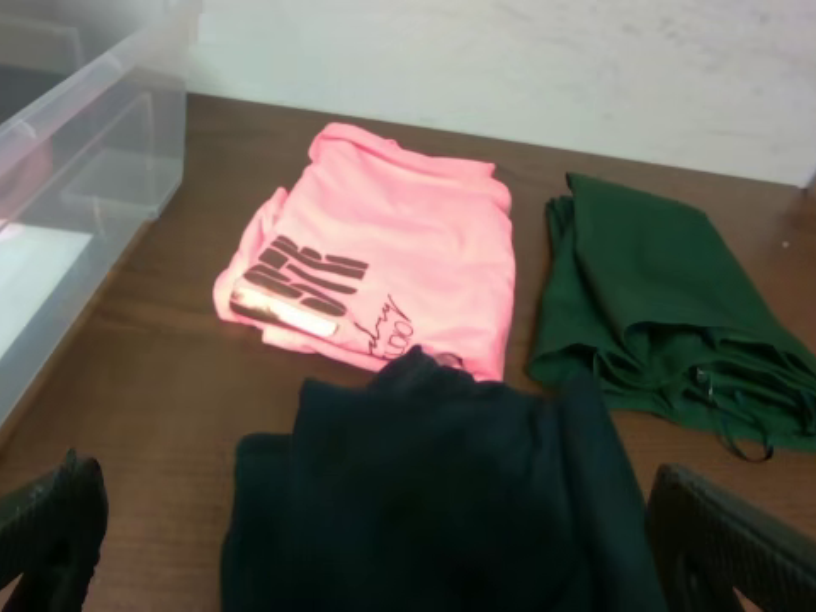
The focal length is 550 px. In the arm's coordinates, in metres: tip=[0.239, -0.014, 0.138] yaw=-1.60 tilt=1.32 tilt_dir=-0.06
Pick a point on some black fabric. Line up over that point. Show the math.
Black fabric: at (441, 498)
Going straight down, the gripper lands: below the picture
Gap right in the picture ≈ 0.045 m
Gap up in the picture ≈ 0.082 m
Picture right, in the arm's axes = (cos(yaw), sin(yaw)) = (cos(-1.60), sin(-1.60)) = (-0.029, -1.000)
Picture up, in the arm's axes = (-sin(yaw), cos(yaw)) = (1.000, -0.029)
Move = gap right × picture right + gap up × picture up = 0.045 × (-0.029, -1.000) + 0.082 × (1.000, -0.029) = (0.081, -0.047) m
Target = tip + move = (0.239, -0.014) + (0.081, -0.047) = (0.320, -0.061) m
Length of the move = √(0.081² + (-0.047)²) = 0.094 m
Lined up already (within 0.02 m)? 0.094 ≥ 0.02, so no
